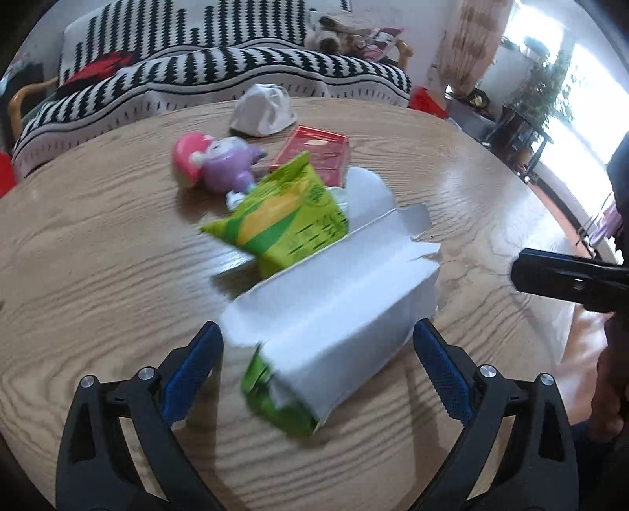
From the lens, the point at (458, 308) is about 6 inches away.
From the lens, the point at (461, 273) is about 7 inches away.
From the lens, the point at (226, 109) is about 12 inches away.
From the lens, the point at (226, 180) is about 6 inches away.
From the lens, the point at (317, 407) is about 3 inches away.
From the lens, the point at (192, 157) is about 6 inches away.
